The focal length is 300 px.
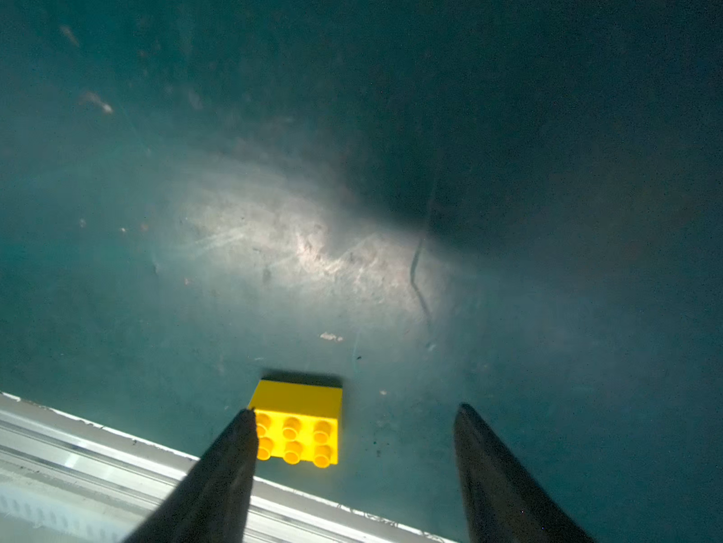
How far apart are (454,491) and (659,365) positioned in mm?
129

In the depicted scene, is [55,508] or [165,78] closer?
[165,78]

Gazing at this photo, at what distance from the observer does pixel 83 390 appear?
0.191 m

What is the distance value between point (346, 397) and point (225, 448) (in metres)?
0.105

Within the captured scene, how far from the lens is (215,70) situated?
11.0cm

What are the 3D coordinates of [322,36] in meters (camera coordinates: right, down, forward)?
(-0.014, -0.078, 0.104)

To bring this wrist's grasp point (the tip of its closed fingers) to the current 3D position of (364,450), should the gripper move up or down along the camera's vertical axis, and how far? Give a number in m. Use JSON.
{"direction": "down", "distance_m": 0.056}

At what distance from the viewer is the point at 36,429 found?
0.210 metres

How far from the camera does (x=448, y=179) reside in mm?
122

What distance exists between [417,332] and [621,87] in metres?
0.116

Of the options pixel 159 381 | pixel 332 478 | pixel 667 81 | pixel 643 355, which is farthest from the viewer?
pixel 332 478

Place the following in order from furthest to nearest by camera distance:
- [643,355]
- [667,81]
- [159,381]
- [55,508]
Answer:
[55,508], [159,381], [643,355], [667,81]

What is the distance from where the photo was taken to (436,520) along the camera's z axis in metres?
0.216

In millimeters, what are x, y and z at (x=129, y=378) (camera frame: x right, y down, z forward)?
(-142, 61, 182)

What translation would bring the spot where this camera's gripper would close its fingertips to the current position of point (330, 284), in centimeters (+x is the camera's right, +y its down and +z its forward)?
(-0.9, -4.0, 4.8)

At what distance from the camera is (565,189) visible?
0.120 m

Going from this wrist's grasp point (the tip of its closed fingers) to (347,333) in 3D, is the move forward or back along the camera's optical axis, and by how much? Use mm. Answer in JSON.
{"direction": "forward", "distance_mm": 60}

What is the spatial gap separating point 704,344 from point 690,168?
0.079 m

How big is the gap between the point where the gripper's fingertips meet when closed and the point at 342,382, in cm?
7.5

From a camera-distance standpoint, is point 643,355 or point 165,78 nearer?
point 165,78

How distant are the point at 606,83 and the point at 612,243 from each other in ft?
0.188

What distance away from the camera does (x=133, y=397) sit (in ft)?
0.620

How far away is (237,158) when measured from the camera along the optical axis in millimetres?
123

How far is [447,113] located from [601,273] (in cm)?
9.2

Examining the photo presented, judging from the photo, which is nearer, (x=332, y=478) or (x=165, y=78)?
(x=165, y=78)

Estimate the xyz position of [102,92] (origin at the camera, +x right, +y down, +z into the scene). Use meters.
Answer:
(-0.106, -0.068, 0.116)

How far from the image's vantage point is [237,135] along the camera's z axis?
0.391ft
